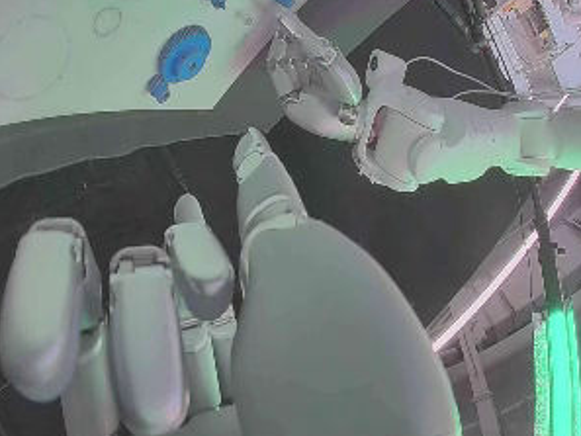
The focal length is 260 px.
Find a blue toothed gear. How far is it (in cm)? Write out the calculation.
Position in the image: (186, 51)
Edge pixels: (161, 77), (207, 31)
Size in the image = sqrt((207 - 161)^2 + (77 - 31)^2) = 65 px
True size ≈ 6.1 cm
Distance = focal length * true size / size in the image = 260 * 6.1 / 65 = 24.4 cm
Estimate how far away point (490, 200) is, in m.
1.084
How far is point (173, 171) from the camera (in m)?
0.950
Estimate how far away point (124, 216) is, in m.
0.758
